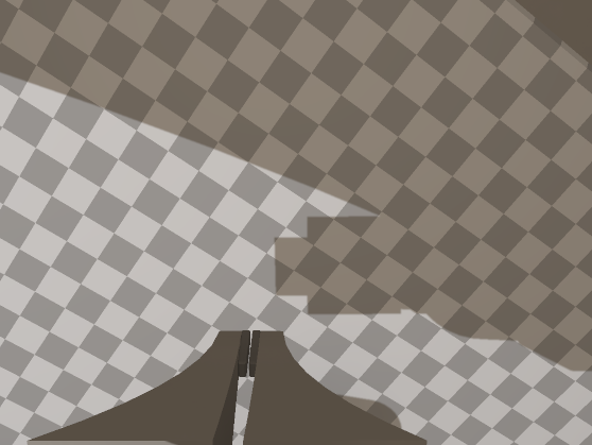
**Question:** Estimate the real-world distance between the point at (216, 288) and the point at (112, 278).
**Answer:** 4 cm

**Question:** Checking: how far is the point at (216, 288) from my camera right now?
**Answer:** 23 cm

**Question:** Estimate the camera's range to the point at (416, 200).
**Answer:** 22 cm

